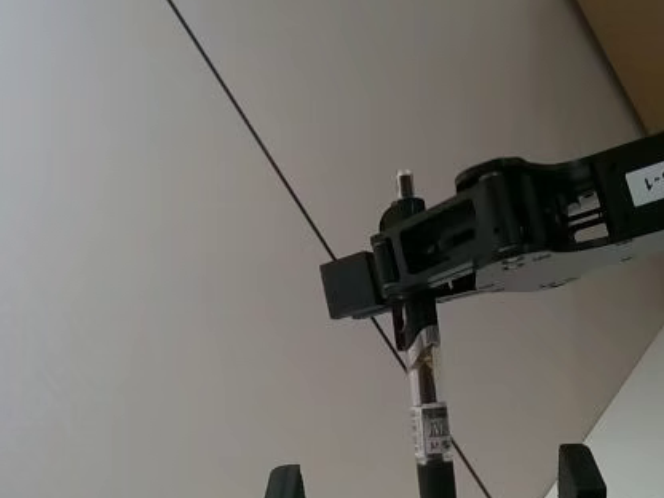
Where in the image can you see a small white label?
[433,428]

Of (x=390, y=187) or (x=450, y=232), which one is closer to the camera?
(x=450, y=232)

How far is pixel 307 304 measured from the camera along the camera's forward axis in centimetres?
55.5

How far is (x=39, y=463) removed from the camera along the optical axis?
1.402 feet

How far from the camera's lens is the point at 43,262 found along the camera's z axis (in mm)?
466

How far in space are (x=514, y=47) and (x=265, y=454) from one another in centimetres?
58.8

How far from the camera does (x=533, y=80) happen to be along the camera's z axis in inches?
31.31

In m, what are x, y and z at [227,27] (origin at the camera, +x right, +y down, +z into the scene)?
(-0.094, -0.201, 0.592)

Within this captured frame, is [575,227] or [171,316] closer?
[575,227]

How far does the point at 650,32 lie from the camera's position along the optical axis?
78.9 centimetres

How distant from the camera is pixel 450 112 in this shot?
2.316 ft

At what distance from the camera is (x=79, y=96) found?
1.677 feet

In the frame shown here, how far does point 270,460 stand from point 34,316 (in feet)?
0.660

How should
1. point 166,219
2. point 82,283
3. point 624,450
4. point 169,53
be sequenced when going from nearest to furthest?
point 82,283, point 166,219, point 169,53, point 624,450

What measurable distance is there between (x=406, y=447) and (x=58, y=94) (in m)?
0.407

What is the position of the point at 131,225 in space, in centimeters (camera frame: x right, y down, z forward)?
(-15.2, -1.7, 50.3)

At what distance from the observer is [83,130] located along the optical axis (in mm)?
506

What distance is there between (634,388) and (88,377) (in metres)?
0.587
